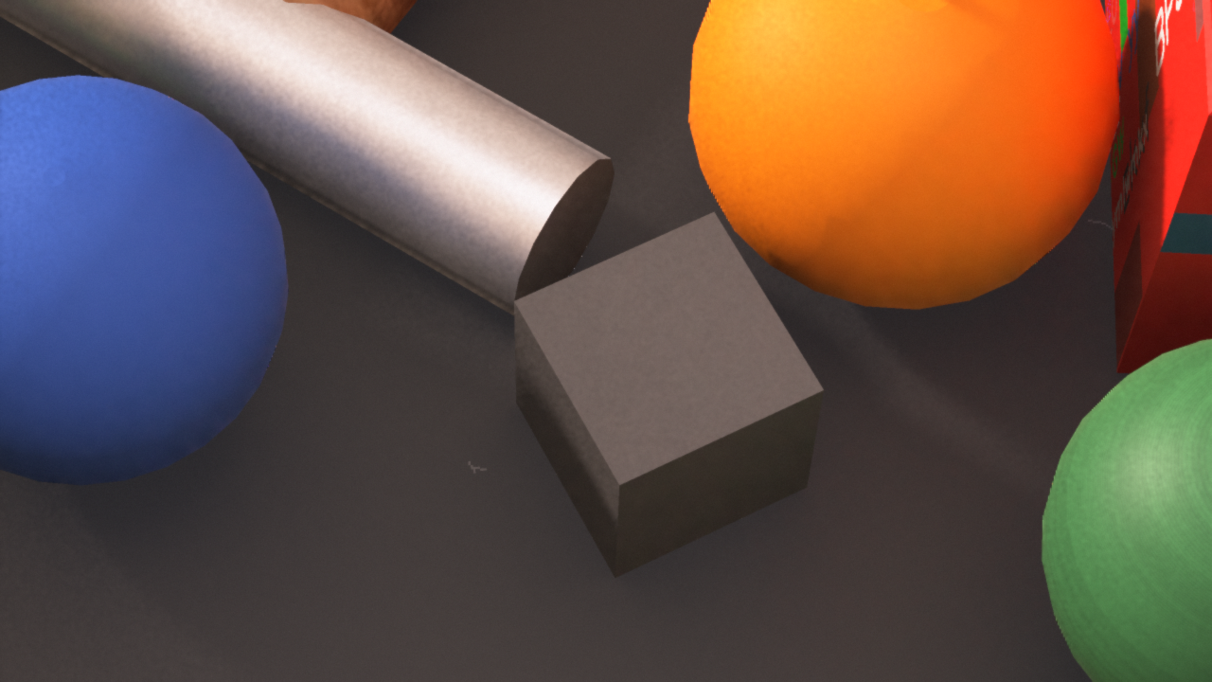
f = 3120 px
The distance from the camera to the block located at (666, 393) comes out to 16.7 inches.
The scene depth at pixel (1042, 196) is 16.9 inches.
The distance from the camera to the ball located at (127, 280) is 16.0 inches.
